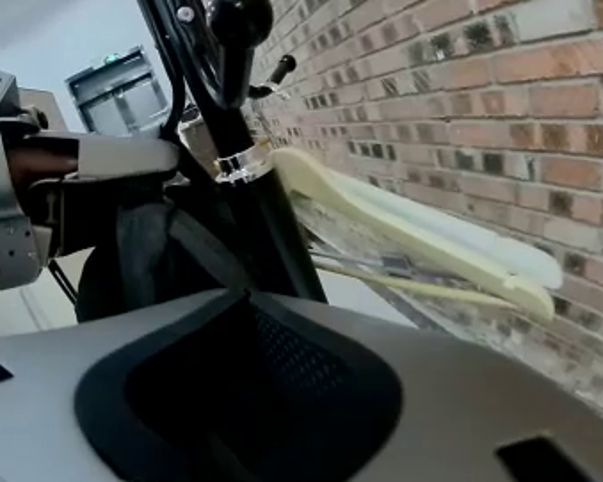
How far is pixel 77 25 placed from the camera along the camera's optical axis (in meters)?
2.71

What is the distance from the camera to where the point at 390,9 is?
1.341ft

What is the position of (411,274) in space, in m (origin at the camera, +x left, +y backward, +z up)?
(-0.111, -0.277, -0.037)

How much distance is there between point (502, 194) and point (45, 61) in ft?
20.07

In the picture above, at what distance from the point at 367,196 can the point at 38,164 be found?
0.25 m

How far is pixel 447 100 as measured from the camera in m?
0.46

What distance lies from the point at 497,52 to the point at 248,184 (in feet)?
1.47

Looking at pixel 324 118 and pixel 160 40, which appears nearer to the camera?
pixel 160 40

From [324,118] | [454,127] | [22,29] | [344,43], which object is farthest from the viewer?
[22,29]

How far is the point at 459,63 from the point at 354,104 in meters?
0.36

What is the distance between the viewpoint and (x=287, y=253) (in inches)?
9.11

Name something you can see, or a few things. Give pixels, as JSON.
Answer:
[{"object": "bag", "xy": [134, 241]}, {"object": "cream hanger", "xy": [418, 224]}]

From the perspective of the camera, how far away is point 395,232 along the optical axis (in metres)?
0.23

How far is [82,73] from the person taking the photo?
10.372 ft

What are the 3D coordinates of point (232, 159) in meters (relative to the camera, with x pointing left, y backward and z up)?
(0.052, -0.191, 0.060)

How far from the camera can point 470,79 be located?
0.39m

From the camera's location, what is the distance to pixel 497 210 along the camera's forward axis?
518 mm

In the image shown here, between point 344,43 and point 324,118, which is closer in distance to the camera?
point 344,43
